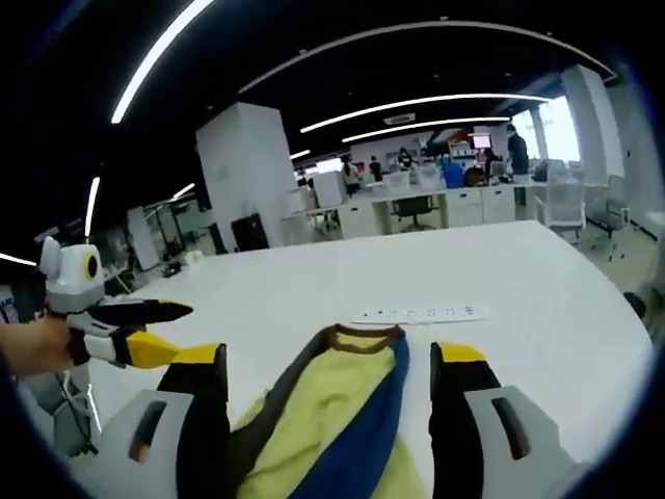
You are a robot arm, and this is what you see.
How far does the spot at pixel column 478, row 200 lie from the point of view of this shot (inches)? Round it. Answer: 69 in
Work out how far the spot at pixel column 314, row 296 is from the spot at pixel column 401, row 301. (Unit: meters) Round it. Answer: 0.25 m
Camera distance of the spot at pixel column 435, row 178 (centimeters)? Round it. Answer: 201 cm
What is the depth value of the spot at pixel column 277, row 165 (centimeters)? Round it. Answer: 316 cm
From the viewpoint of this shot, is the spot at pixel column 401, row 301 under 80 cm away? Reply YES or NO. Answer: YES
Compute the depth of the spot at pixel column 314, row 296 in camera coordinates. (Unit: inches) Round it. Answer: 24 in
